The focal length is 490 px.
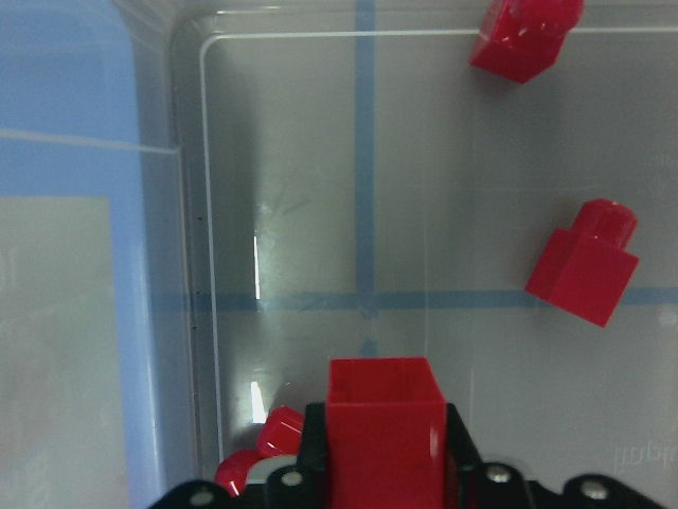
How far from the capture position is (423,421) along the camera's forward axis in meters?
0.13

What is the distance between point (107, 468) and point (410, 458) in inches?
5.31

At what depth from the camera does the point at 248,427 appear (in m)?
0.27

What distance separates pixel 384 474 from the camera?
0.13m

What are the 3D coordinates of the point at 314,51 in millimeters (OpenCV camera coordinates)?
(-14, -105, 251)

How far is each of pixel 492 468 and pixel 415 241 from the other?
0.524 feet

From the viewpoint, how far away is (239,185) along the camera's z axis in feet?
0.85

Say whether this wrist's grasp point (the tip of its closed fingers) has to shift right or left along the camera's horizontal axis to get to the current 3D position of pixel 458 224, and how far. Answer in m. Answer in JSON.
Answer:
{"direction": "right", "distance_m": 0.049}

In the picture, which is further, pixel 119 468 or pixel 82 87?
pixel 82 87

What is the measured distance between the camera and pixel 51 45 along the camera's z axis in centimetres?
24.7

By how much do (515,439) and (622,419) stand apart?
2.39 inches

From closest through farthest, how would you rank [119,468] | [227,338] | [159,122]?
[119,468], [159,122], [227,338]

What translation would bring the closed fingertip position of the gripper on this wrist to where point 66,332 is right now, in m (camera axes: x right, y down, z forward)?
(-0.109, -0.031, 0.012)

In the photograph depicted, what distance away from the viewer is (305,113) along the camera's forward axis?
255mm

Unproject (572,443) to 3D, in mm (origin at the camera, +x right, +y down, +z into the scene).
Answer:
(129, 105, 275)

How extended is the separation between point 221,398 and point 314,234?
0.341 feet

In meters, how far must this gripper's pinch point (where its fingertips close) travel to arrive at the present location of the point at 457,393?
0.12

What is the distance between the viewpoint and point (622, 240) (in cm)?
23.1

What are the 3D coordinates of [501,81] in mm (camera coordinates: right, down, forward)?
(82, -90, 252)

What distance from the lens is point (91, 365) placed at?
0.19 meters

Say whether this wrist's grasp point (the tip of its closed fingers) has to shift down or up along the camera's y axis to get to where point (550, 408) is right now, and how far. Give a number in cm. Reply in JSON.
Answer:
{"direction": "down", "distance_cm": 2.7}

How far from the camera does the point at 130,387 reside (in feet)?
0.70

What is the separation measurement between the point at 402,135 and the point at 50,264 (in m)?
0.17

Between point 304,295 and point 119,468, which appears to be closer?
point 119,468

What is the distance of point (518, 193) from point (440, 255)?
5.2cm

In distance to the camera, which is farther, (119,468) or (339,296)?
(339,296)

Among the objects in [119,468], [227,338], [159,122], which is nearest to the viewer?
[119,468]
